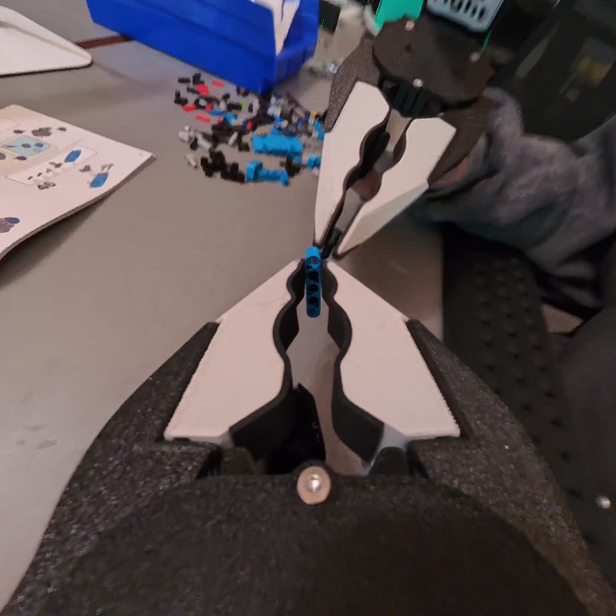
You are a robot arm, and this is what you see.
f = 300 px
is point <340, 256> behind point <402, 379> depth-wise Yes
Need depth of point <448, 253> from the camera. 0.310 metres
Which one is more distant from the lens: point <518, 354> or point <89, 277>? Point <518, 354>
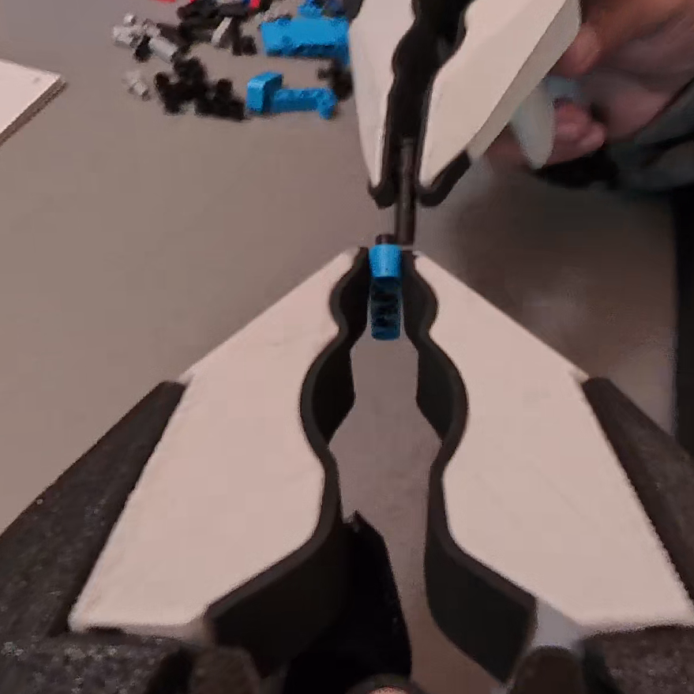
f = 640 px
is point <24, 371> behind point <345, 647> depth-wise Yes
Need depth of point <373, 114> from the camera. 0.153 metres
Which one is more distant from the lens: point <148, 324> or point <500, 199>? Point <500, 199>
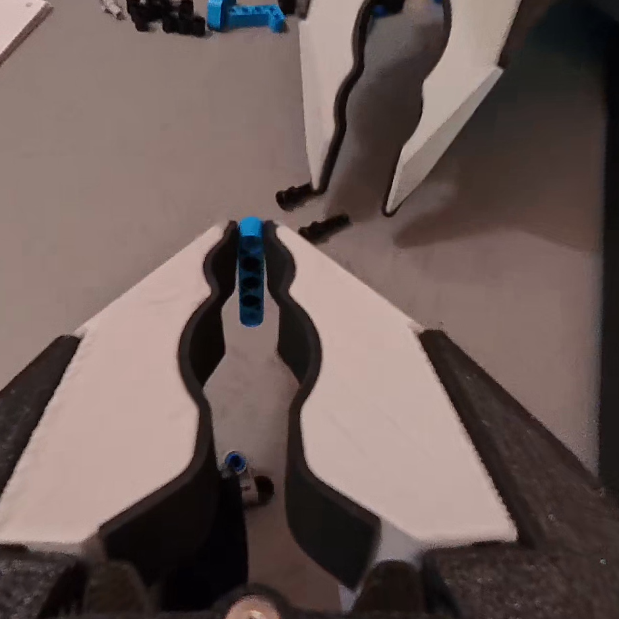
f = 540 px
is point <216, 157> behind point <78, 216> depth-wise Yes
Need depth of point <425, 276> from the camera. 0.231 metres
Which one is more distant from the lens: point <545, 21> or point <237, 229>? Point <545, 21>
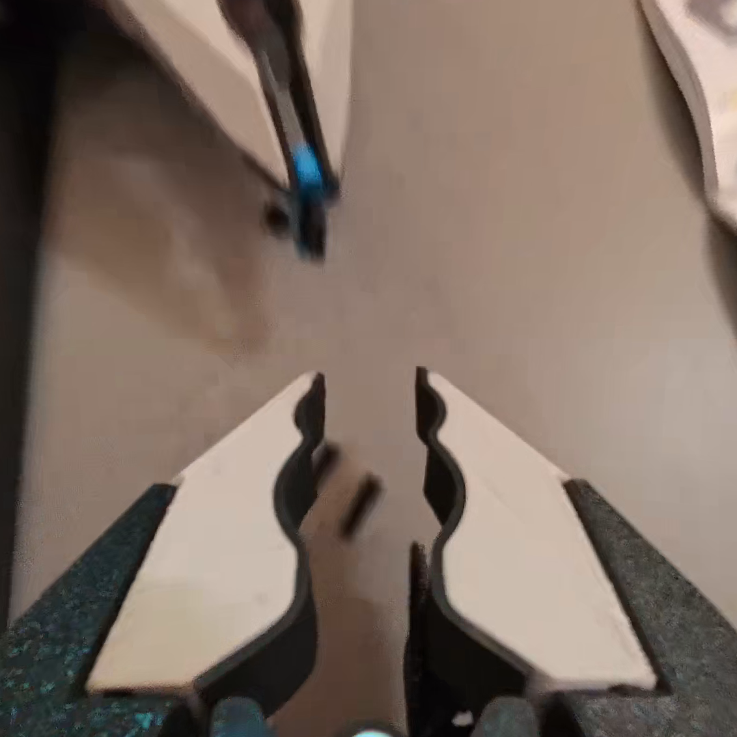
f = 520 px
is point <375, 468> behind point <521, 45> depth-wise No
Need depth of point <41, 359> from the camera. 0.224 metres
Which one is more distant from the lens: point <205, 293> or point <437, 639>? Point <205, 293>
